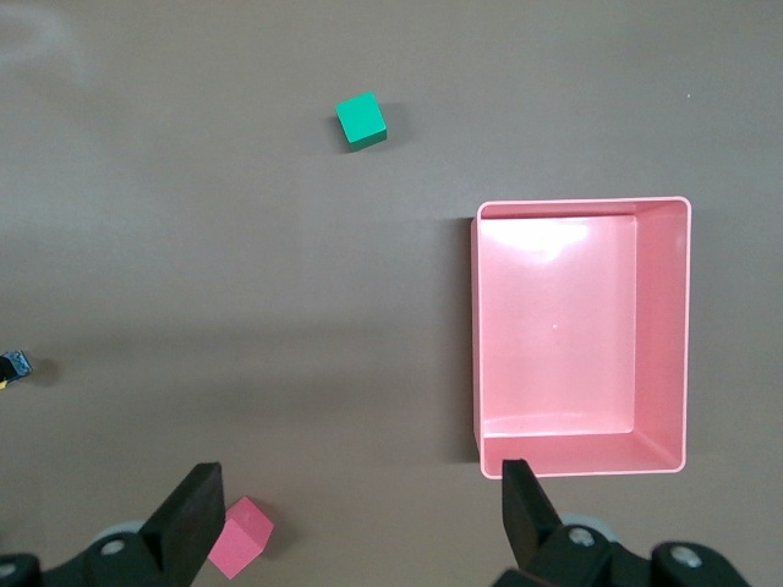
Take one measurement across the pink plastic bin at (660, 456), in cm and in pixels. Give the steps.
True span ≈ 25.3 cm
Opposite edges: (472, 339), (687, 336)
Span in pixels = √((687 − 472)² + (339 − 336)²) = 215 px
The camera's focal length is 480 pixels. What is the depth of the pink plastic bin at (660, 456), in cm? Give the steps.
Depth = focal length × true span ÷ span in pixels = 480 × 25.3 ÷ 215 = 56.5 cm
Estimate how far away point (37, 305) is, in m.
0.640
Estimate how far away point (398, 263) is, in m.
0.633
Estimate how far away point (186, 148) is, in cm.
62.2
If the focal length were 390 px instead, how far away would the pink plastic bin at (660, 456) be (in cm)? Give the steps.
Depth = focal length × true span ÷ span in pixels = 390 × 25.3 ÷ 215 = 45.9 cm
